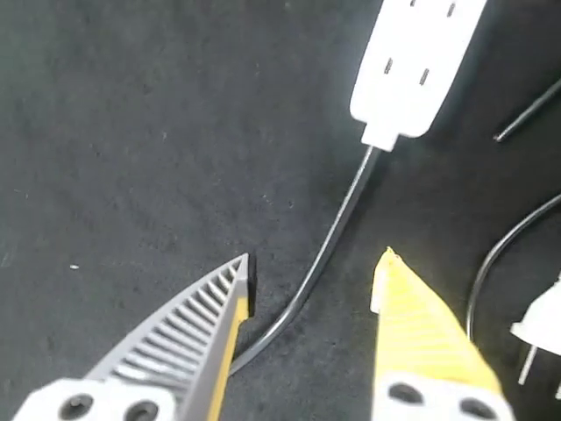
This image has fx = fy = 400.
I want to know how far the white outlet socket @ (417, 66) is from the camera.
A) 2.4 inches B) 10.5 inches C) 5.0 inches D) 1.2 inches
C) 5.0 inches

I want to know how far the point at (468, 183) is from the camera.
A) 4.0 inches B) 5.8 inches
B) 5.8 inches

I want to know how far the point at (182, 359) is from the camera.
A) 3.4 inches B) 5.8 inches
A) 3.4 inches

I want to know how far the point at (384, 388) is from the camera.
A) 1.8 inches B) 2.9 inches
B) 2.9 inches

